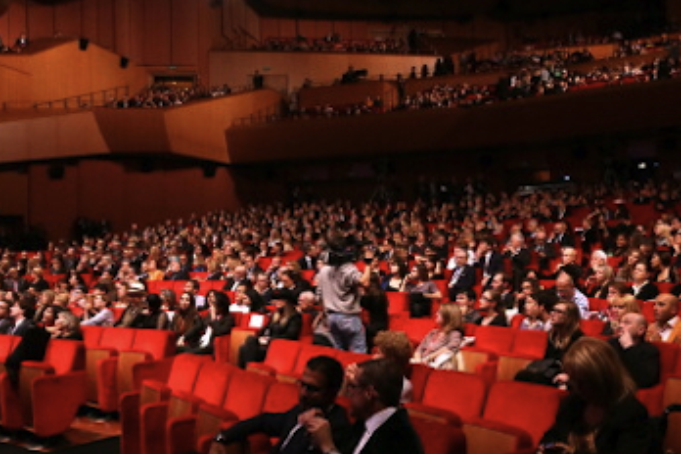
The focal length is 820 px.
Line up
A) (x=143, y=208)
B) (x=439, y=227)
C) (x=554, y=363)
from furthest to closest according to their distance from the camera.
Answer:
(x=143, y=208)
(x=439, y=227)
(x=554, y=363)

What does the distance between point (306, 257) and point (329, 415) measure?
23.3 feet

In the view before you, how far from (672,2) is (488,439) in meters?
16.3

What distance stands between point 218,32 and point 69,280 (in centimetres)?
1059

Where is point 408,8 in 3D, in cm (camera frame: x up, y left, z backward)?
(504, -158, -1927)

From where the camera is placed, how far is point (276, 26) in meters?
19.7

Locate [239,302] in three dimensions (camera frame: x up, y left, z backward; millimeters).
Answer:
(-615, 814, -6690)

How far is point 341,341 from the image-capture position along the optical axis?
4.67m

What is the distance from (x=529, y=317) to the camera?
459 centimetres

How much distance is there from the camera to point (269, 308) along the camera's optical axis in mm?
6725

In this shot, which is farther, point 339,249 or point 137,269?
point 137,269

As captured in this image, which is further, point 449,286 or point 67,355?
point 449,286

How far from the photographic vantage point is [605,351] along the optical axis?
2.19m

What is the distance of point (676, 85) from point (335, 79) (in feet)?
26.1

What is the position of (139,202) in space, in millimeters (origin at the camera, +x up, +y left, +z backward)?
(452, 3829, -16084)

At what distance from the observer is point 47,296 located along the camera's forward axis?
6.38 metres

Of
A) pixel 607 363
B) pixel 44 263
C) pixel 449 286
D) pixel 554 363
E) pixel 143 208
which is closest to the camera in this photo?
pixel 607 363

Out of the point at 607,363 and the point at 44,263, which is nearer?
the point at 607,363

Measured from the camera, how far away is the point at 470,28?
1940 centimetres

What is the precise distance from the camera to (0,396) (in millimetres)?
4692

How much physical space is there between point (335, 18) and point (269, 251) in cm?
1034

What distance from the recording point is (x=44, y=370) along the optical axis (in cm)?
467

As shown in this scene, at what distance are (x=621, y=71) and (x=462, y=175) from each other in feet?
11.3
